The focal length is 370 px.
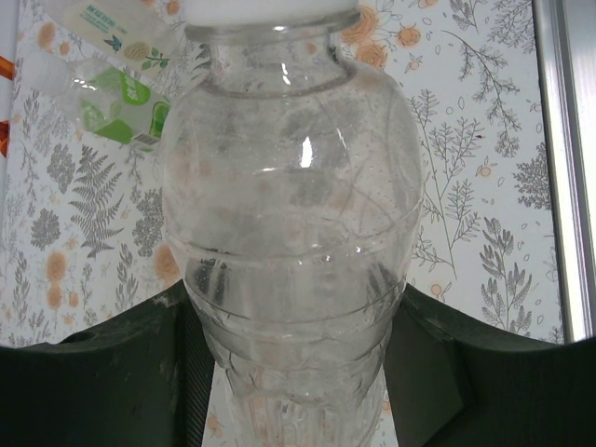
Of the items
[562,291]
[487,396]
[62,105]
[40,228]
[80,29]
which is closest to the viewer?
[487,396]

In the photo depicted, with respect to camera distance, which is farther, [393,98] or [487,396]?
[393,98]

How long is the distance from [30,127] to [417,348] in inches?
25.90

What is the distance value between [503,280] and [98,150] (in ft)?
1.626

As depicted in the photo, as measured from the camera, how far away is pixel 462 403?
0.067 meters

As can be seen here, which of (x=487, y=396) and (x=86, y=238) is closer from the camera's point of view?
(x=487, y=396)

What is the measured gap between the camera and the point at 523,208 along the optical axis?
0.290 m

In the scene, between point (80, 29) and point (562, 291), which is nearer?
point (562, 291)

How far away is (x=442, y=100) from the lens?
0.322 metres

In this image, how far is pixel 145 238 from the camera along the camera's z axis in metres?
0.439

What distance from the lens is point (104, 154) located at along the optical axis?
48.1 cm

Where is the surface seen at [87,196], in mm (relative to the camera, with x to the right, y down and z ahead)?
(-278, -38, 486)

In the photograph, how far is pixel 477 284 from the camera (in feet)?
0.977

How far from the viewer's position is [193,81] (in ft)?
1.419

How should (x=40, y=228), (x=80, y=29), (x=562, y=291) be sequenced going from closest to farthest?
(x=562, y=291), (x=80, y=29), (x=40, y=228)

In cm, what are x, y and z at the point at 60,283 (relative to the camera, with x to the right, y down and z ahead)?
(-31.6, 8.0, 48.9)

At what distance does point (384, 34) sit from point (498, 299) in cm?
26.2

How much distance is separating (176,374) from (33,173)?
0.580m

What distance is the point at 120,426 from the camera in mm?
66

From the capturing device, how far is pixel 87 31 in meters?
0.362

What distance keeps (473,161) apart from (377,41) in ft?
0.491

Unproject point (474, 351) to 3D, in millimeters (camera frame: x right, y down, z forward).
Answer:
(31, 22, 63)

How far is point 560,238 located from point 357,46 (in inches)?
9.81
